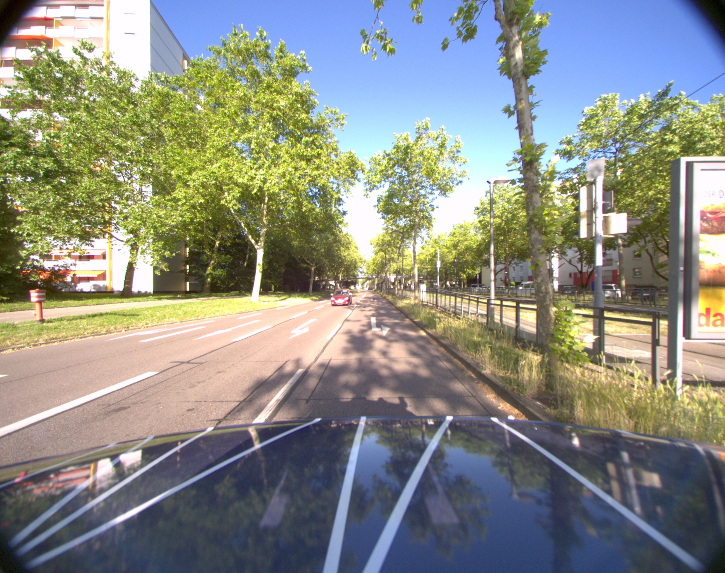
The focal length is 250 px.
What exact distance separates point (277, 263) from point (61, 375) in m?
41.1

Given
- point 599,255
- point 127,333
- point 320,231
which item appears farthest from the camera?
point 320,231

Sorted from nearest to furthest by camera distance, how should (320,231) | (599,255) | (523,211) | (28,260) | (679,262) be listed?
(679,262) → (523,211) → (599,255) → (28,260) → (320,231)

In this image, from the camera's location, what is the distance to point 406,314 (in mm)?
13547

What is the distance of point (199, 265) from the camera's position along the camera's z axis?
117 ft

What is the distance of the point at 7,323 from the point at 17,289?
22.5 ft

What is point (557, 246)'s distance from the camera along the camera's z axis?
3.60m

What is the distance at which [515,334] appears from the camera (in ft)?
18.0

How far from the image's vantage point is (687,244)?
106 inches

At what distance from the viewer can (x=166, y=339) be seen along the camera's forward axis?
29.6 ft

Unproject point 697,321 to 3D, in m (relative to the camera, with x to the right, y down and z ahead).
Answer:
(3.45, 0.33, 2.63)

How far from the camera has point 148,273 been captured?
1349 inches

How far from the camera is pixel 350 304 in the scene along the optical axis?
24858mm

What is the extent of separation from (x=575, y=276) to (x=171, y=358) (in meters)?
63.5

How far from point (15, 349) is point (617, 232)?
15.3 meters

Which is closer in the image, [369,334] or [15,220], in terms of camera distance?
[369,334]

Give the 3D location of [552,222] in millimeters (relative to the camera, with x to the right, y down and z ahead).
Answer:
(2781, -991, 3753)

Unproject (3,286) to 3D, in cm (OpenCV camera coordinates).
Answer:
(-1932, -18, 1365)

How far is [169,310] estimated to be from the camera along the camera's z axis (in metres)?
14.8

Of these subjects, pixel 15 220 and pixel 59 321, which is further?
pixel 15 220

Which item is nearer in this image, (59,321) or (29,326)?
(29,326)

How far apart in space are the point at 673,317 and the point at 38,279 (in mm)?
24639

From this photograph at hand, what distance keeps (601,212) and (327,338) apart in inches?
300
